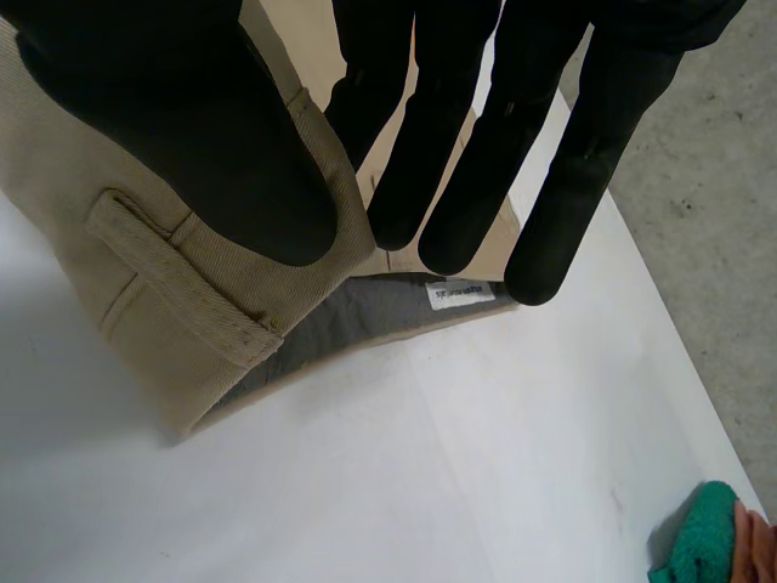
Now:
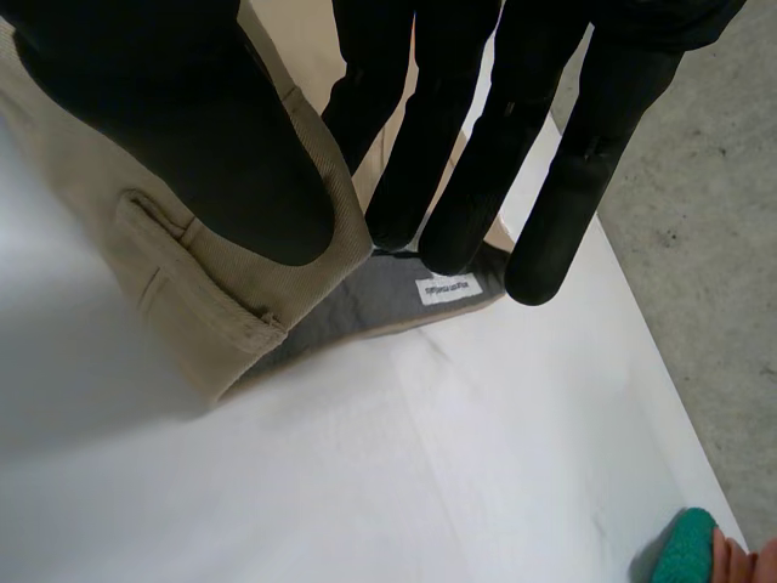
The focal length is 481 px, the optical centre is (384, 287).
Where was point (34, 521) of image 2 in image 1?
[25, 489]
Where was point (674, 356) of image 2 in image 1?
[690, 330]
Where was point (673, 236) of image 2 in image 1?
[688, 206]
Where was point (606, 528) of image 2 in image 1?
[624, 502]
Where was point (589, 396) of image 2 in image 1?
[603, 369]
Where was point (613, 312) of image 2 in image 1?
[627, 285]
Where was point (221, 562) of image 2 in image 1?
[223, 532]
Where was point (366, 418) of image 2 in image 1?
[371, 388]
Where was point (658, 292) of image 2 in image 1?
[673, 264]
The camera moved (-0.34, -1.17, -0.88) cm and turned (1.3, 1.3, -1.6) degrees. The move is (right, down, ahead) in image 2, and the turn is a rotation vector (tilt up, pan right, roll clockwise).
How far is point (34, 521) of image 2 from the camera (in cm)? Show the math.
In image 1: (25, 489)
Lens distortion: small
With the camera's turn undone = (25, 489) rotated by (-1.3, -1.3, 1.6) degrees = (-2, 495)
Shift in x = -2 - 34 = -36 px
Pixels from centre = -2 - 384 = -386 px
Depth = (focal length * move right - pixels from centre * move ahead) / shift = (481 * (-0.34) - (-386) * (-0.88)) / (-36) = (-163.54 - 339.68) / (-36) = -503.22 / (-36) = 14.0 cm
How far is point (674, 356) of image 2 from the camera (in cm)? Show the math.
In image 1: (690, 330)
Lens distortion: small
With the camera's turn undone = (690, 330) rotated by (-1.3, -1.3, 1.6) degrees = (674, 349)
Shift in y = 349 - 356 = -7 px, too small to triangulate
Depth ~ 65.7 cm
